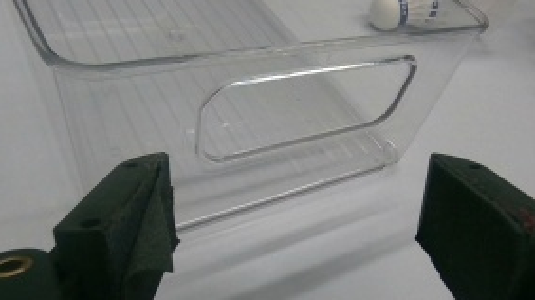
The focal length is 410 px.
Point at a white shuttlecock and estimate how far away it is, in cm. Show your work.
Pixel: (405, 4)
Endpoints: (371, 10), (438, 1)
Size in the image = sqrt((438 - 371)^2 + (10 - 1)^2) = 68 px
True size ≈ 4.8 cm
Depth = focal length * true size / size in the image = 410 * 4.8 / 68 = 28.9 cm
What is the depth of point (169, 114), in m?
0.12
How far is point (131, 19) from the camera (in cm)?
24.8
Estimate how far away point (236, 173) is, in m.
0.19
